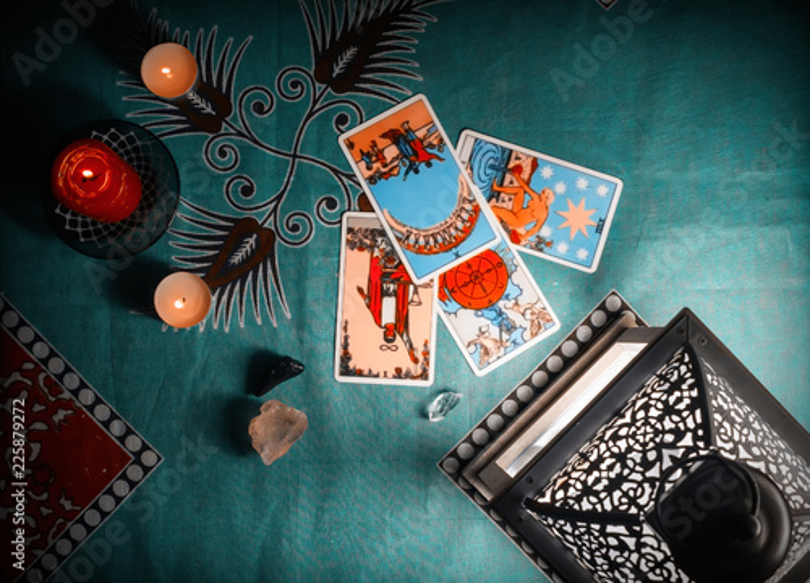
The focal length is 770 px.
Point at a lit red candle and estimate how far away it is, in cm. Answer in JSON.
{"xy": [94, 182], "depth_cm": 50.3}
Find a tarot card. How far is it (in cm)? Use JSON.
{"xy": [420, 190], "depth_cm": 55.8}
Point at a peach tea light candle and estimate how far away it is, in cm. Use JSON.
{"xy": [182, 300], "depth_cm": 52.8}
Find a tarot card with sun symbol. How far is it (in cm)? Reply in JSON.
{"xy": [543, 200], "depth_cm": 55.9}
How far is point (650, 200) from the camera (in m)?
0.56
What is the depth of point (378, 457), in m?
0.56
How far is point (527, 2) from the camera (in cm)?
55.7
